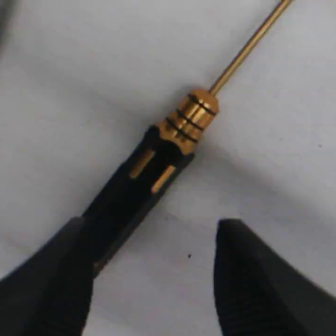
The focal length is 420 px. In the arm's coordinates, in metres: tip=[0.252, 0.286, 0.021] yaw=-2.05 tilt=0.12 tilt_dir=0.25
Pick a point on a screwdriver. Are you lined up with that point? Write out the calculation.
Screwdriver: pixel (151, 172)
Going straight down, the gripper lands at: (161, 201)
Error right in the image ≈ -0.002 m
Error up in the image ≈ 0.016 m
Image right, in the arm's axes = (cos(yaw), sin(yaw)) = (cos(-2.05), sin(-2.05)) = (-0.461, -0.887)
Image up, in the arm's axes = (-sin(yaw), cos(yaw)) = (0.887, -0.461)
Move = error right × image right + error up × image up = -0.002 × (-0.461, -0.887) + 0.016 × (0.887, -0.461) = (0.015, -0.006) m
Goal = tip + move = (0.252, 0.286) + (0.015, -0.006) = (0.267, 0.280) m
Length of the move = √(0.015² + (-0.006)²) = 0.016 m
Lined up (within 0.02 m)? 0.016 < 0.02, so yes
